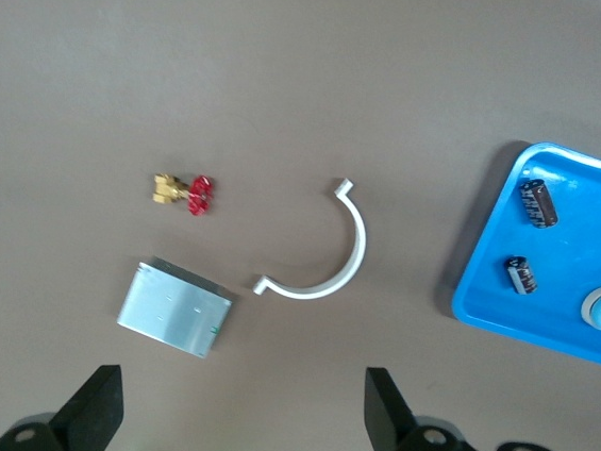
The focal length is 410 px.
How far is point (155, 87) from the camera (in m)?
0.53
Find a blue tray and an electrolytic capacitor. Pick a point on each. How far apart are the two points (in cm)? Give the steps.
Blue tray: at (565, 254), depth ≈ 58.6 cm
Electrolytic capacitor: at (538, 204), depth ≈ 53.7 cm
Offset in the image plane ≈ 9.8 cm
Depth offset = 58.6 - 53.7 = 4.9 cm
Straight-line distance = √(offset in the image plane² + depth offset²) = √(9.8² + 4.9²) = 11.0 cm
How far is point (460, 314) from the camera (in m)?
0.57
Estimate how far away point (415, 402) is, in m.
0.65
